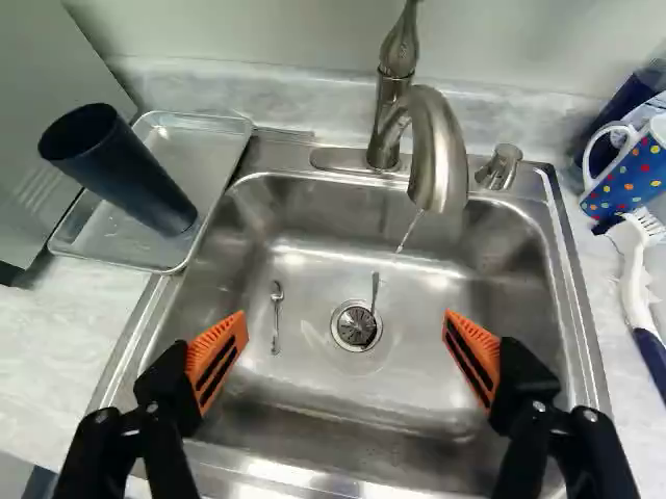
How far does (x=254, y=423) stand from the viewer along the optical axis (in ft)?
1.333

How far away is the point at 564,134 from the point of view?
1.381 ft

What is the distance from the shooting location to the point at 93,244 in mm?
388

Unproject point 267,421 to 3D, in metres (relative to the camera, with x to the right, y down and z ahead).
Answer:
(-0.123, 0.273, 0.416)

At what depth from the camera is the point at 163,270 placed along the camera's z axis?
0.358m

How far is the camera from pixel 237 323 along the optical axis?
0.558 feet

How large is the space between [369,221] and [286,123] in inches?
10.09

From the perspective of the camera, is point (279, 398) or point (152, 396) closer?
point (152, 396)

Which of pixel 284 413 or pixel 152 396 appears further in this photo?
pixel 284 413

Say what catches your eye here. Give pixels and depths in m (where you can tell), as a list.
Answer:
- white brush [630, 270]
- dotted blue mug [637, 172]
- metal tray [104, 225]: 0.404 m
- dark blue cup [131, 172]: 0.285 m
- sink [416, 386]: 0.491 m
- faucet [437, 156]: 0.201 m

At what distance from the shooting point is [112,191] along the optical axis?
290 millimetres

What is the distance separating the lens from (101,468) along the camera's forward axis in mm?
85

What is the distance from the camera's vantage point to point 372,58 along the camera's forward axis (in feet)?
1.302

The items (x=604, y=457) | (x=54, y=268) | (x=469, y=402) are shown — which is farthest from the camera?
(x=469, y=402)

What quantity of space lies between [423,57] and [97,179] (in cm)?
47.0

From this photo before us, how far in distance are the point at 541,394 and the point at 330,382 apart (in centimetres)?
44.9

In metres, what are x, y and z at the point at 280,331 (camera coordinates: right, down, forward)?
(-0.133, 0.156, 0.542)

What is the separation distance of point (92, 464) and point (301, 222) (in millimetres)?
503
